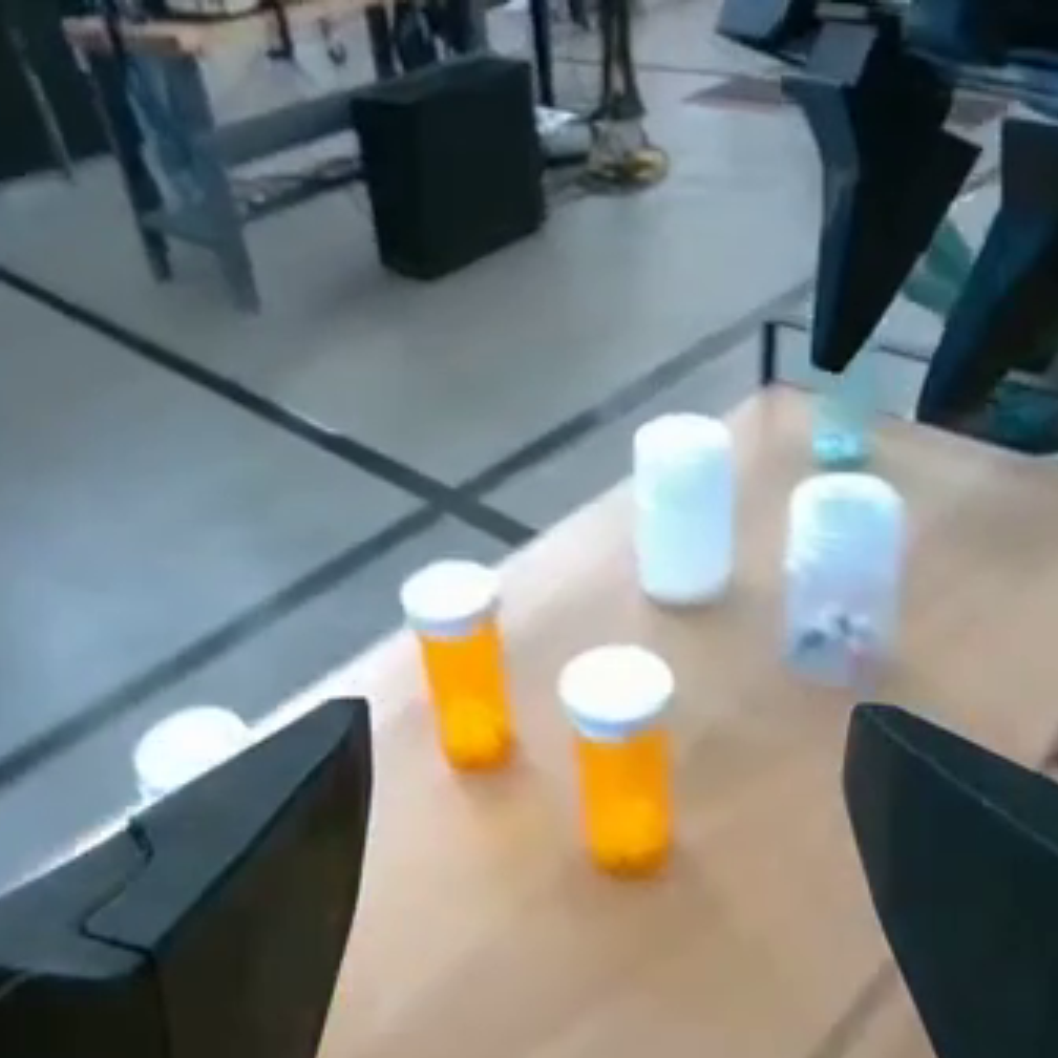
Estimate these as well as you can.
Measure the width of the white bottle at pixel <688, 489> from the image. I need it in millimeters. 33
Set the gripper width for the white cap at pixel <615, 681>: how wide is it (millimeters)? 27
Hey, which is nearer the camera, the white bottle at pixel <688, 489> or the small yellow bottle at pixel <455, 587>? small yellow bottle
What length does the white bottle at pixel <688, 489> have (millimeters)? 65
